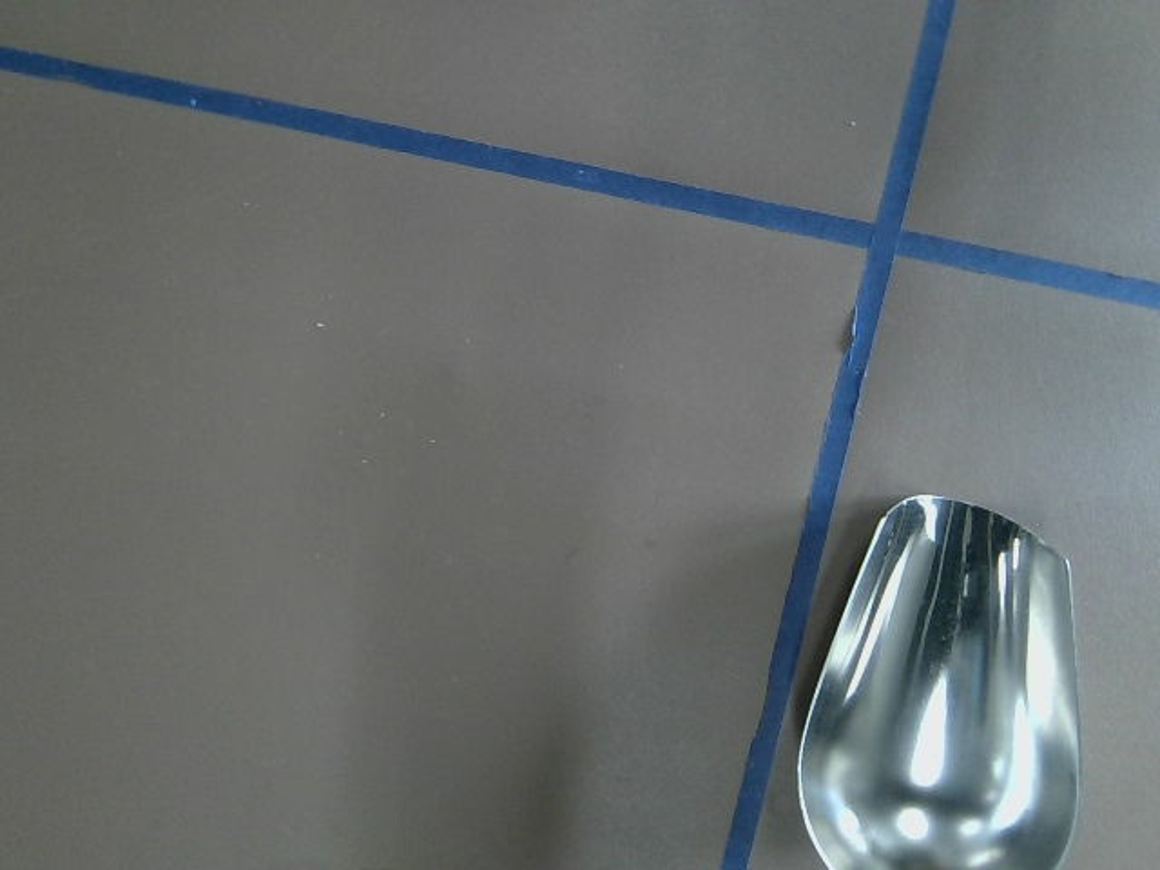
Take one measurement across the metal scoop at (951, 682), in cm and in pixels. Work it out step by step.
Actual size: about 9.6 cm
Opposite edges: (818, 682), (1077, 682)
Size in the image = 1077 - 818 = 259 px
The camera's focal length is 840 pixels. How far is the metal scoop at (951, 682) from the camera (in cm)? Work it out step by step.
Depth = focal length * actual size / size in the image = 840 * 9.6 / 259 = 31.1 cm
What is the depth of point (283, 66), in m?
0.344
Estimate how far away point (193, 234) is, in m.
0.348
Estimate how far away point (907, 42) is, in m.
0.327
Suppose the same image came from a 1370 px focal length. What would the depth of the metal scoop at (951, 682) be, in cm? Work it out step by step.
Depth = focal length * actual size / size in the image = 1370 * 9.6 / 259 = 50.8 cm
